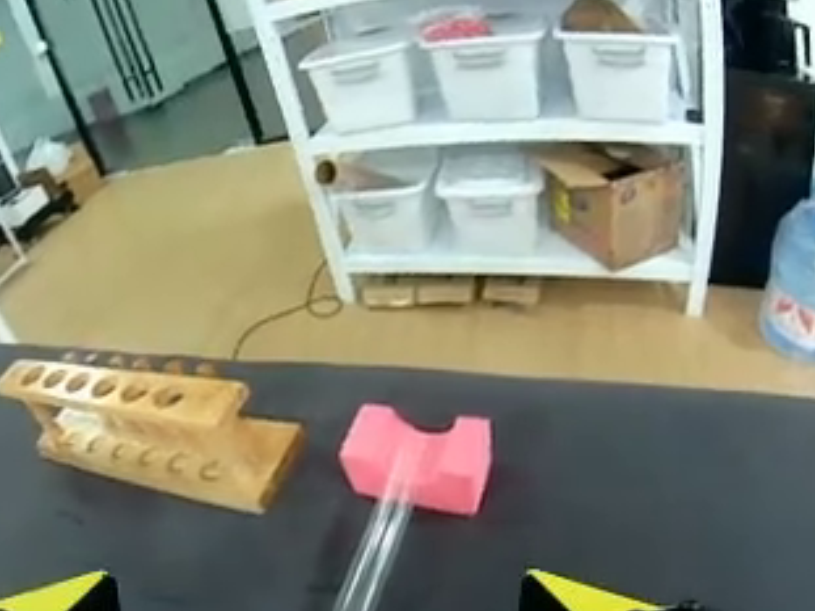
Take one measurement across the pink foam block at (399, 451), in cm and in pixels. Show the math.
Real size ~ 8.5 cm
Opposite edges: (345, 441), (489, 470)
Size in the image = sqrt((489 - 345)**2 + (470 - 441)**2) = 147 px
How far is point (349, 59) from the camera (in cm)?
124.3
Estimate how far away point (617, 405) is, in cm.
34.0
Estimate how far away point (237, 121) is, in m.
3.440
